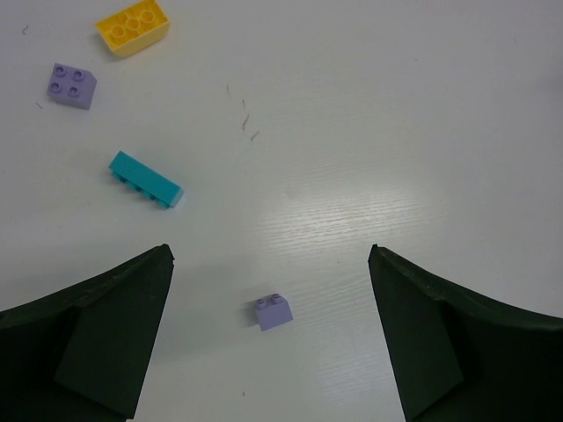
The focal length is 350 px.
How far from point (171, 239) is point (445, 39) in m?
0.398

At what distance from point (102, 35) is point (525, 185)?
1.628 ft

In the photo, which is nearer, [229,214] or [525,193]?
[229,214]

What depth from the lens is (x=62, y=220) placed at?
12.74 inches

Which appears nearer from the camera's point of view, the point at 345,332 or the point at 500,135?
the point at 345,332

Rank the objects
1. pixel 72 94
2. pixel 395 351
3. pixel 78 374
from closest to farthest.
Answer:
pixel 78 374, pixel 395 351, pixel 72 94

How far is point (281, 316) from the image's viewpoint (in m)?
0.322

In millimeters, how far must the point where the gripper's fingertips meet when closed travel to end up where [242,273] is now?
207

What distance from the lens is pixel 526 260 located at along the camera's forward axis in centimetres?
40.7

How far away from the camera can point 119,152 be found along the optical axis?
0.309 m

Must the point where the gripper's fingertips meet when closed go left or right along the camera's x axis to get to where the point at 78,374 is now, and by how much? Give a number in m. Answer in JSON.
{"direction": "left", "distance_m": 0.043}

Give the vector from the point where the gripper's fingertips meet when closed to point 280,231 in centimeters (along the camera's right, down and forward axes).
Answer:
(0.2, 0.3, 21.0)

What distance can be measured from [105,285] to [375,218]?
31.9 centimetres

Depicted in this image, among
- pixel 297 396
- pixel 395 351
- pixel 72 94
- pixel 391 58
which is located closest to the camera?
pixel 395 351

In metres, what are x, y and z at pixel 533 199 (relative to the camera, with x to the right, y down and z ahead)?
(0.304, -0.015, 0.418)

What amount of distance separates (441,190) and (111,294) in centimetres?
38.1

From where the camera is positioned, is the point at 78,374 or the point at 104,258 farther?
the point at 104,258

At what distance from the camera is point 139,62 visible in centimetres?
35.1

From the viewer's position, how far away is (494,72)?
42.6 cm

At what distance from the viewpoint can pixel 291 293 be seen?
0.355 metres

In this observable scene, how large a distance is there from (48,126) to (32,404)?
1.106 ft

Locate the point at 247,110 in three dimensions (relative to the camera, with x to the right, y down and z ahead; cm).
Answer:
(-4.0, -10.7, 36.6)

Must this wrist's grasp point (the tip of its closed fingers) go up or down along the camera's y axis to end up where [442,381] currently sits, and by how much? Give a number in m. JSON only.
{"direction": "down", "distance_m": 0.023}

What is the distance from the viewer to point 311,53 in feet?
1.264

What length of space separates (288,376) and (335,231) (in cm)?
15.6

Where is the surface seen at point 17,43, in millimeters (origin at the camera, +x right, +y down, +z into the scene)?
(-260, -163, 332)

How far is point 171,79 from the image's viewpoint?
35.5 centimetres
